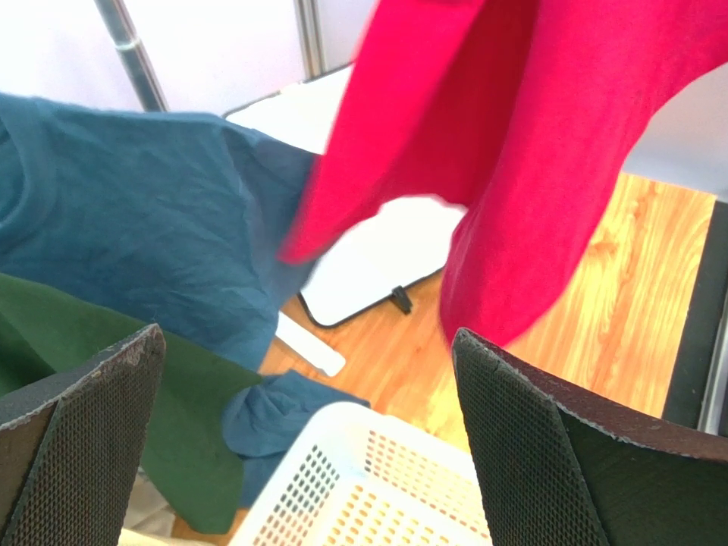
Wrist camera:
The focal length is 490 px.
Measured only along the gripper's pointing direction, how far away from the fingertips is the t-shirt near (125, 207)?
About 6.1 inches.
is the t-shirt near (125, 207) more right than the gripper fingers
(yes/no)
No.
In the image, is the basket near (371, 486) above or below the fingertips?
Below.
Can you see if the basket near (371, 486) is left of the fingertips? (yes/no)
No.
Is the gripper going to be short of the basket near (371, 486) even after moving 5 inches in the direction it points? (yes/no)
No.
